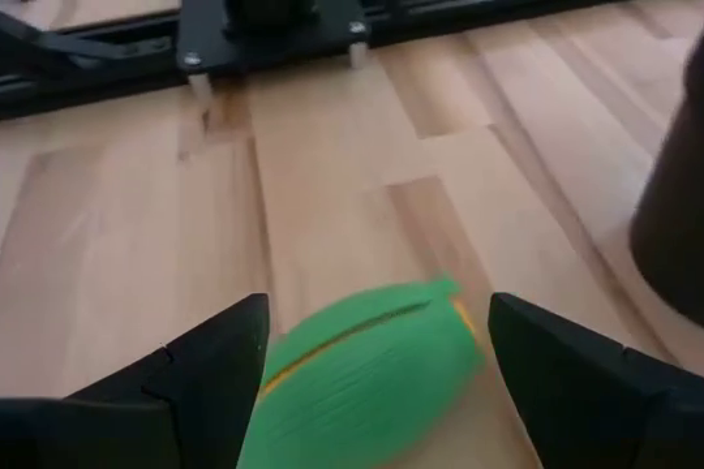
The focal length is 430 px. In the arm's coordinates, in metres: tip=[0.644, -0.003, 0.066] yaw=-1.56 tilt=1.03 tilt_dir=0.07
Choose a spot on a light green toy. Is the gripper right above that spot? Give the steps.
Light green toy: at (369, 371)
Spot straight below the gripper: (390, 357)
Gap right in the image ≈ -0.007 m
Gap up in the image ≈ -0.004 m
Image right, in the arm's axes = (cos(yaw), sin(yaw)) = (cos(-1.56), sin(-1.56)) = (0.011, -1.000)
Image up, in the arm's axes = (-sin(yaw), cos(yaw)) = (1.000, 0.011)
Move = gap right × image right + gap up × image up = -0.007 × (0.011, -1.000) + (-0.004) × (1.000, 0.011) = (-0.004, 0.007) m
Target = tip + move = (0.644, -0.003) + (-0.004, 0.007) = (0.640, 0.004) m
Length of the move = √((-0.004)² + 0.007²) = 0.008 m
Lined up (within 0.02 m)? 0.008 < 0.02, so yes
